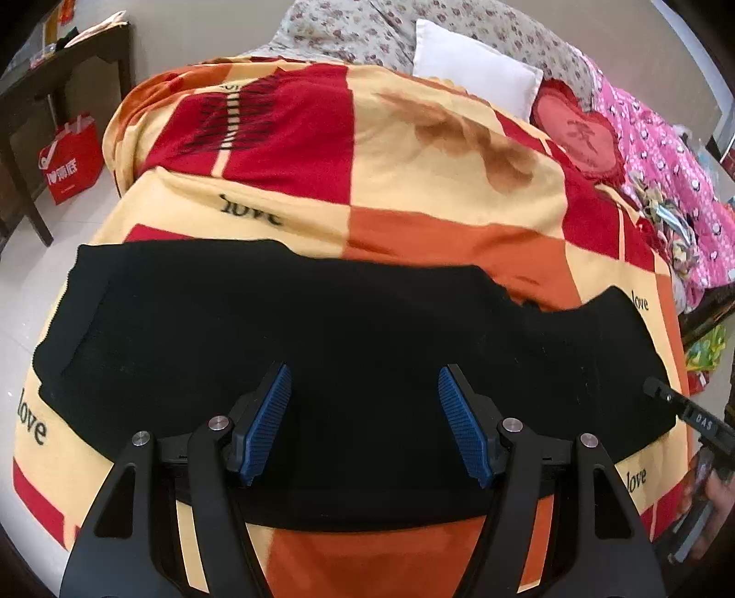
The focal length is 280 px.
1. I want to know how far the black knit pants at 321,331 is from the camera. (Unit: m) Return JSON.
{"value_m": 0.14}
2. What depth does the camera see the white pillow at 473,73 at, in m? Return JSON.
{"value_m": 0.52}
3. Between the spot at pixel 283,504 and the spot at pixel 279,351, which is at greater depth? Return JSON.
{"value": "spot at pixel 279,351"}
